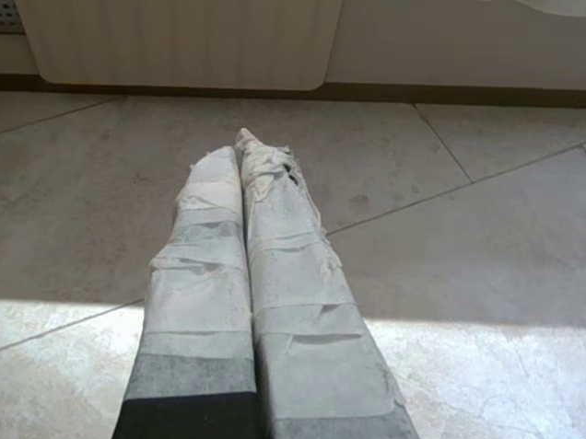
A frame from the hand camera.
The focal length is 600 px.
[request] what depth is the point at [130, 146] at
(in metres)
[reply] 0.859
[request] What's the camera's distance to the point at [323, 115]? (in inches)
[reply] 36.4
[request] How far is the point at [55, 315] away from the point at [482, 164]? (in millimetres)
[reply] 630
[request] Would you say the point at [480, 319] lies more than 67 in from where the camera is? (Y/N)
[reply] N
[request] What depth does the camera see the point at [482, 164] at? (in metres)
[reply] 0.909
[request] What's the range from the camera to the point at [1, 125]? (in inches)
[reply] 33.5
